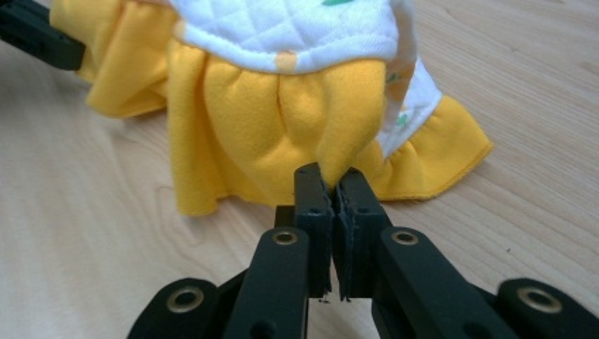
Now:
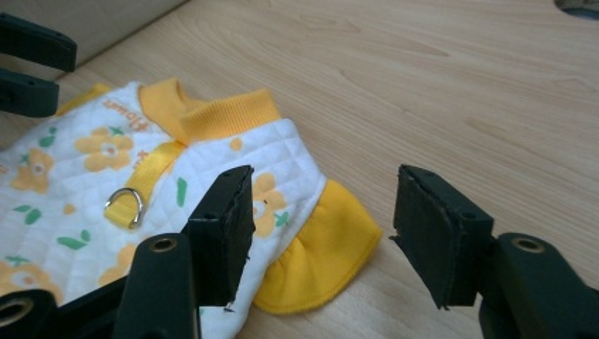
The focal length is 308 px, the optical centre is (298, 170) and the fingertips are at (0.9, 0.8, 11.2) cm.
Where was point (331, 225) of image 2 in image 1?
[443, 134]
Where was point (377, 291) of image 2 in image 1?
[484, 195]
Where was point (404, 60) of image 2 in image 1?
[515, 4]
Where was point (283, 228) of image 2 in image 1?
[401, 127]
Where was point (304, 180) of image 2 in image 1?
[422, 90]
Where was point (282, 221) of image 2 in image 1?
[401, 121]
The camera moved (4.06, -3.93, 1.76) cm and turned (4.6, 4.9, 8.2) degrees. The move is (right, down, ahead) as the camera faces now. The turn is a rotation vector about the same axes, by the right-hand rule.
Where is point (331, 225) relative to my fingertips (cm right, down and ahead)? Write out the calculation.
Same point in image 1: (443, 134)
Lens distortion: small
With the camera's turn undone = (443, 134) rotated by (-4.6, -4.9, -8.2) degrees = (406, 142)
Parallax in y = 142 - 225 = -83 px
Pixels from centre = 142 - 170 = -28 px
Depth = (focal length × move down - pixels from centre × move ahead) / parallax = (308 × (-3.93) - (-28) × 1.76) / (-83) = (-1210.44 - (-49.28)) / (-83) = -1161.16 / (-83) = 14.0 cm
Right of the camera = (x - centre x) × depth / focal length = (331 - 298) × 14.0 / 308 = 1.5 cm
Down from the camera = (y - centre y) × depth / focal length = (225 - 170) × 14.0 / 308 = 2.5 cm
Offset = (right, down, depth) - fingertips = (1.5, 2.5, 14.0) - (0.9, 0.8, 11.2) = (0.6, 1.7, 2.8) cm
Would the fingertips close on that exact spot? no
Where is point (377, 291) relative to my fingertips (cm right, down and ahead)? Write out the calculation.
Same point in image 1: (484, 195)
Lens distortion: small
With the camera's turn undone = (484, 195) rotated by (-4.6, -4.9, -8.2) degrees = (454, 194)
Parallax in y = 194 - 291 = -97 px
Pixels from centre = 194 - 170 = 24 px
Depth = (focal length × move down - pixels from centre × move ahead) / parallax = (308 × (-3.93) - 24 × 1.76) / (-97) = (-1210.44 - 42.24) / (-97) = -1252.68 / (-97) = 12.9 cm
Right of the camera = (x - centre x) × depth / focal length = (377 - 298) × 12.9 / 308 = 3.3 cm
Down from the camera = (y - centre y) × depth / focal length = (291 - 170) × 12.9 / 308 = 5.1 cm
Offset = (right, down, depth) - fingertips = (3.3, 5.1, 12.9) - (0.9, 0.8, 11.2) = (2.4, 4.3, 1.7) cm
Would the fingertips close on that exact spot? no
